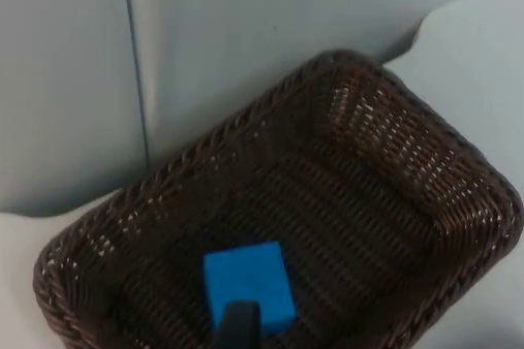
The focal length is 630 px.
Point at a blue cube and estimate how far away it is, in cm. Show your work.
Location: (241, 274)
Edges: (207, 299), (289, 284)
Size in pixels = √((289 − 207)² + (299 − 284)²) = 83 px
Physical size ≈ 5.1 cm
Distance from the camera = focal length × physical size / size in pixels = 630 × 5.1 / 83 = 38.7 cm
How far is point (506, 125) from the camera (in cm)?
54.4
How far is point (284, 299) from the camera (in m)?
0.387
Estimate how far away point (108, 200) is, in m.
0.402
